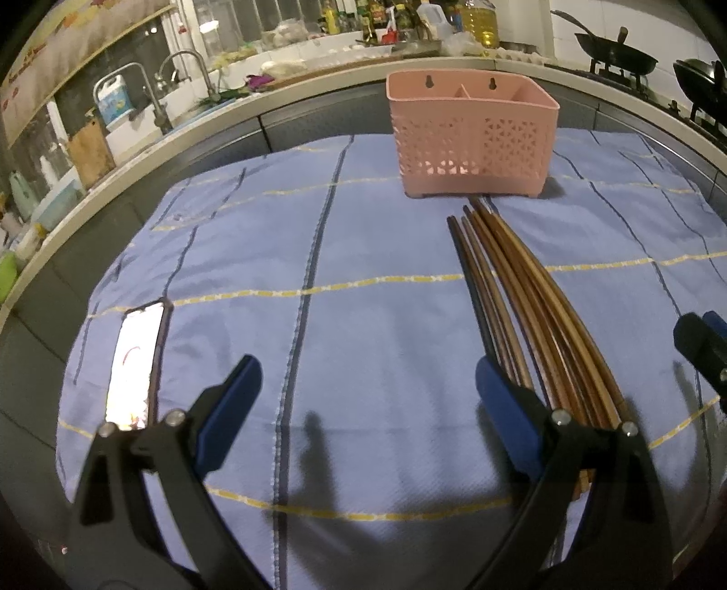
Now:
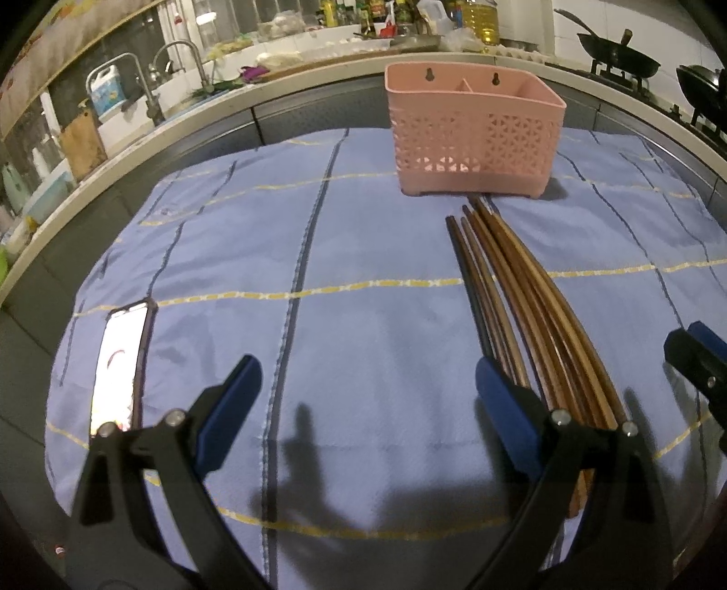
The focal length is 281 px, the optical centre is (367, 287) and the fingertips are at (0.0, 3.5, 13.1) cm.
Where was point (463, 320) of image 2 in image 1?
[464, 313]
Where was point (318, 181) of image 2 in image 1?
[325, 186]
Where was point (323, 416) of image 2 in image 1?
[333, 403]
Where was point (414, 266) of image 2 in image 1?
[417, 263]
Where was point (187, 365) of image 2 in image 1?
[203, 360]
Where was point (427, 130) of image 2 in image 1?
[427, 136]
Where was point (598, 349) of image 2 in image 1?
[597, 342]
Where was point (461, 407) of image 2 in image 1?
[464, 393]
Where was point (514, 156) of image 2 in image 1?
[511, 158]
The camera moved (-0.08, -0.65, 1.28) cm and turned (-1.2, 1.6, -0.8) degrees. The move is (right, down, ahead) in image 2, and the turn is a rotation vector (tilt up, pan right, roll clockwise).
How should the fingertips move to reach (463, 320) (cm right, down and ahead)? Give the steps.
Same point in image 1: (464, 313)
Lens distortion: small
With the camera's turn undone = (464, 313) rotated by (1.2, -1.6, 0.8) degrees = (455, 308)
Disparity in y = 308 - 320 = -12 px
Pixels from centre = 308 - 287 = 21 px
Depth = (focal length * move down - pixels from centre * move ahead) / disparity = (281 * (-0.65) - 21 * 1.28) / (-12) = (-182.65 - 26.88) / (-12) = -209.53 / (-12) = 17.5 cm
Right of the camera ≈ 6.3 cm
Down from the camera ≈ 2.1 cm
Offset = (right, down, depth) - fingertips = (6.3, 2.1, 17.5) - (0.0, 3.5, 13.1) = (6.3, -1.4, 4.4) cm
Between the fingers? no
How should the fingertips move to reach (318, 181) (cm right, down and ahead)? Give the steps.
Same point in image 1: (325, 186)
Lens distortion: small
With the camera's turn undone = (325, 186) rotated by (1.2, -1.6, 0.8) degrees = (318, 178)
Disparity in y = 178 - 181 = -3 px, too small to triangulate
Estimated depth ≈ 29.2 cm
Right of the camera ≈ -5.4 cm
Down from the camera ≈ -11.7 cm
Offset = (right, down, depth) - fingertips = (-5.4, -11.7, 29.2) - (0.0, 3.5, 13.1) = (-5.4, -15.2, 16.1) cm
Between the fingers? no
